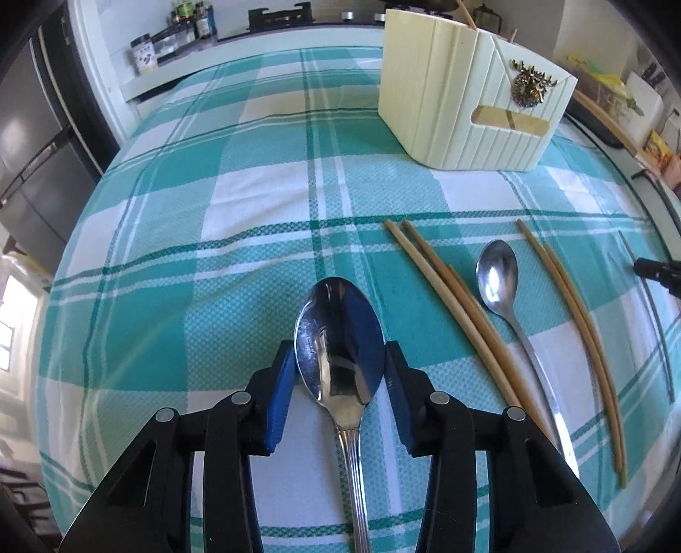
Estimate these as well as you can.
- Is pixel (x=323, y=64) located more distant from the camera compared to pixel (x=540, y=162)? Write 1 for yes and 0 for no.
- 1
- Need depth of pixel (x=411, y=323) from the camera. Answer in cm.
- 13.4 centimeters.
- For this image, determine the depth of pixel (x=328, y=384). Answer in cm.
- 10.4 centimeters.
- Estimate the distance between the camera and pixel (x=233, y=120). Answer in cm.
- 24.3 centimeters.
- Find how much deeper pixel (x=402, y=307) is than pixel (x=321, y=445) in this image. Answer in cm.
- 3.3 centimeters.
